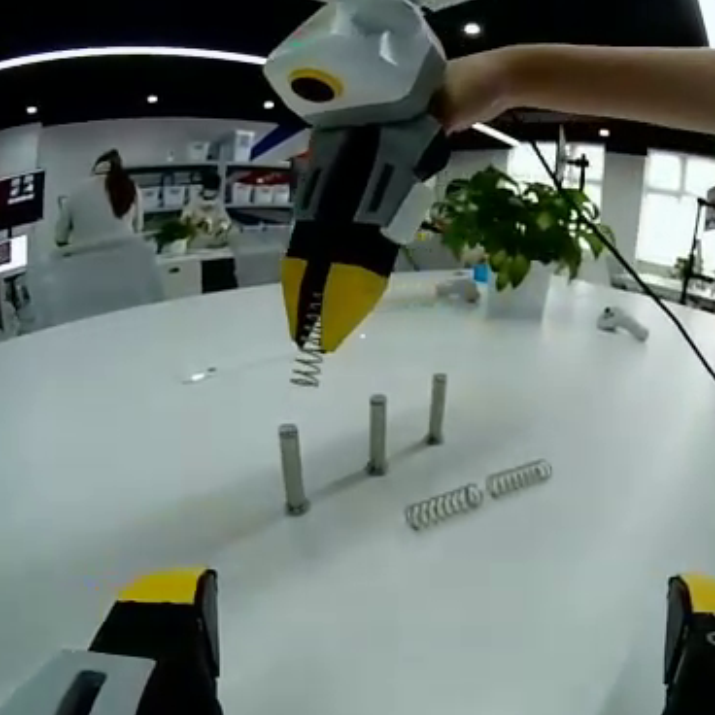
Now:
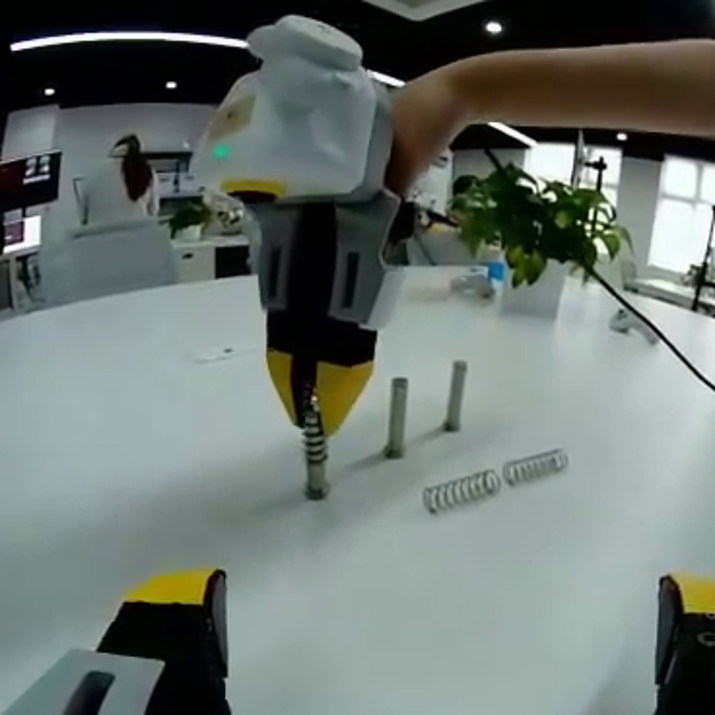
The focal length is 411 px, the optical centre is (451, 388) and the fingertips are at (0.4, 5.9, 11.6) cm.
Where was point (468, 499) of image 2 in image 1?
[450, 514]
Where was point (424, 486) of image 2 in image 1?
[406, 503]
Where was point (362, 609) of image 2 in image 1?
[347, 625]
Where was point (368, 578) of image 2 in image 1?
[352, 594]
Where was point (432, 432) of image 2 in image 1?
[415, 445]
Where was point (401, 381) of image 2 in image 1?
[379, 399]
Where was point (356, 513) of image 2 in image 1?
[339, 529]
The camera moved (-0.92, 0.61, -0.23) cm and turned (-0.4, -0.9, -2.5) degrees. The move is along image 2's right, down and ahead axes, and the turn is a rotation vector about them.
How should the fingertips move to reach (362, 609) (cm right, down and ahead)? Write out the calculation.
Same point in image 1: (347, 625)
Lens distortion: too large to triangulate
Depth by eye ~ 17.0 cm
Right of the camera ~ -4.2 cm
Down from the camera ~ 10.3 cm
Offset = (right, down, depth) - fingertips = (-4.2, 10.3, 17.0) - (0.4, 5.9, 11.6) = (-4.6, 4.4, 5.4) cm
Is that point where the fingertips would close? no
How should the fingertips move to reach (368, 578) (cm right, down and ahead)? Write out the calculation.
Same point in image 1: (352, 594)
Lens distortion: too large to triangulate
Depth by eye ~ 18.8 cm
Right of the camera ~ -4.2 cm
Down from the camera ~ 9.5 cm
Offset = (right, down, depth) - fingertips = (-4.2, 9.5, 18.8) - (0.4, 5.9, 11.6) = (-4.6, 3.6, 7.2) cm
Is that point where the fingertips would close? no
